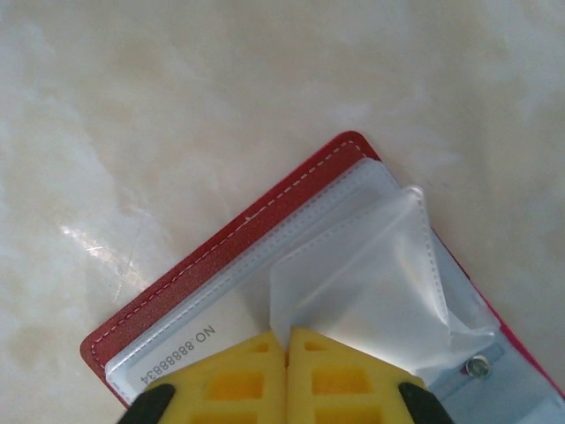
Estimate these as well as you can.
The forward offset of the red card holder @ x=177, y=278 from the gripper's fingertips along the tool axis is 1.7 centimetres.
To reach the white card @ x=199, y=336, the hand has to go left.
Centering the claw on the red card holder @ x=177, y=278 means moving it 3.2 centimetres to the left and 1.0 centimetres up.
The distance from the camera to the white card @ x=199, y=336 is 10.3 centimetres.
